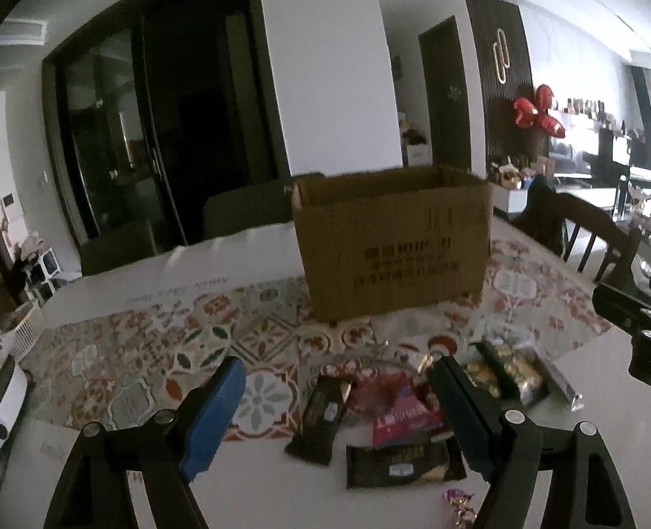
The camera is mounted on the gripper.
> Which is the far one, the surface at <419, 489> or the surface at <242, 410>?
I'd go with the surface at <242, 410>.
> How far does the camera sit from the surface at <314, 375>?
Approximately 27.8 cm.
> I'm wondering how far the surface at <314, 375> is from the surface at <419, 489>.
Roughly 15.7 cm in a straight line.
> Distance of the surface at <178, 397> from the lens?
Looks like 26.9 cm.
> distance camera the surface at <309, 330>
Roughly 34.4 cm from the viewpoint.
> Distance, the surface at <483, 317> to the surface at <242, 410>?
29.4 cm or so.
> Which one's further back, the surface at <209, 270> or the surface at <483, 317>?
Farther: the surface at <209, 270>
